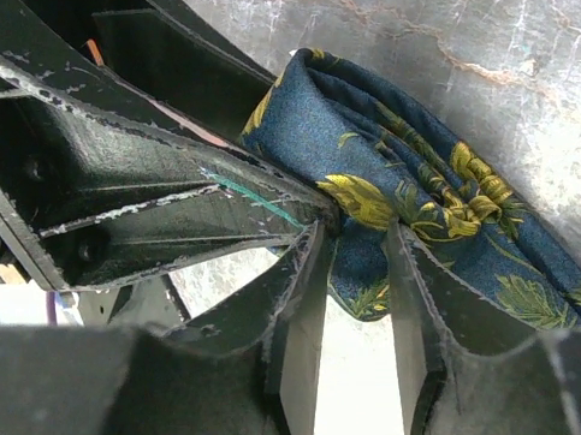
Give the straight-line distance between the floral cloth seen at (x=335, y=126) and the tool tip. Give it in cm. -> 3.1
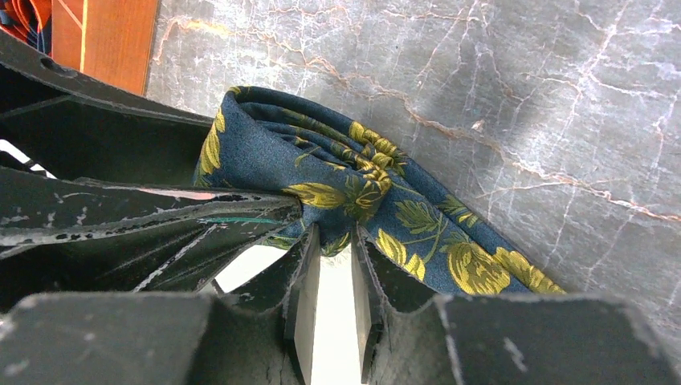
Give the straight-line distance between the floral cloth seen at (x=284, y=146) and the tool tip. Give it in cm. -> 4.7
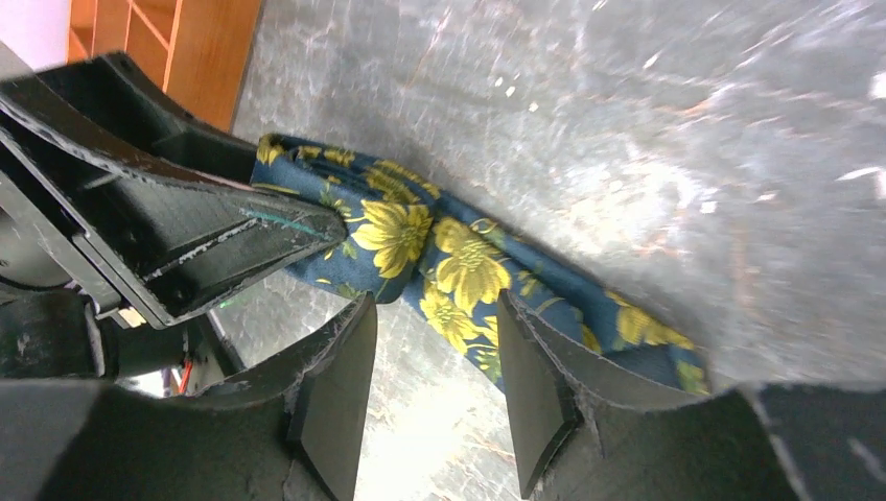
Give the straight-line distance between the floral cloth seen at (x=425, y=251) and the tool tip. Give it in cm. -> 6.2
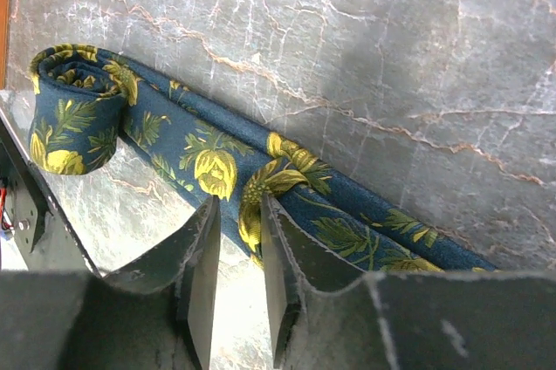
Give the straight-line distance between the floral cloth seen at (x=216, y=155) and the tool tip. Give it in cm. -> 2.5
